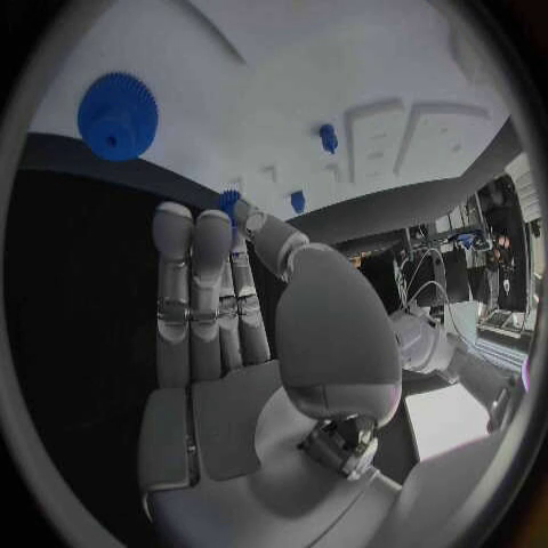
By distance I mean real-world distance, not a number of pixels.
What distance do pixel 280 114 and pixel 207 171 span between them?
89 mm

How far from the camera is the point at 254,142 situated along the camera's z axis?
0.118 metres

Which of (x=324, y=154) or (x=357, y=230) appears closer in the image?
(x=324, y=154)

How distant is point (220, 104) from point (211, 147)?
1.56 inches

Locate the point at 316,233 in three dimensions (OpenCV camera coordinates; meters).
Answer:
(0.146, -0.099, 0.456)

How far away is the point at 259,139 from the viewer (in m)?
0.116

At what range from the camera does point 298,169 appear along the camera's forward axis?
161 millimetres

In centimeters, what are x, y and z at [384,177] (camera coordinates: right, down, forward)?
(16.3, -10.9, 16.7)

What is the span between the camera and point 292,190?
0.669 feet

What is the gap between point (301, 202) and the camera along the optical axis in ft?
0.672

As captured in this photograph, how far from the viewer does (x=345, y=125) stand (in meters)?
0.100

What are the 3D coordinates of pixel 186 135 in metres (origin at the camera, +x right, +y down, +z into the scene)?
(-0.067, -0.090, 0.095)

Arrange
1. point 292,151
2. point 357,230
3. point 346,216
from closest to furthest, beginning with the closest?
1. point 292,151
2. point 346,216
3. point 357,230

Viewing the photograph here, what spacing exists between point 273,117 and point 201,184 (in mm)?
106

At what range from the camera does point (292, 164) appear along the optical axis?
153mm

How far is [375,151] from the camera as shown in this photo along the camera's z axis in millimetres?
119

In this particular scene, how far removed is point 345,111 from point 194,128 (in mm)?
119

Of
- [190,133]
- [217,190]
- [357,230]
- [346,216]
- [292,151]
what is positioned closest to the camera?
[190,133]

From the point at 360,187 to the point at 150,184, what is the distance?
0.289 meters

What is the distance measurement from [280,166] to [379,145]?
10.8cm

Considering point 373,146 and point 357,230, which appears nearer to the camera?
point 373,146

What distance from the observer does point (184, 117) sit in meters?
0.080

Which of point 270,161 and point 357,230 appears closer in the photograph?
point 270,161
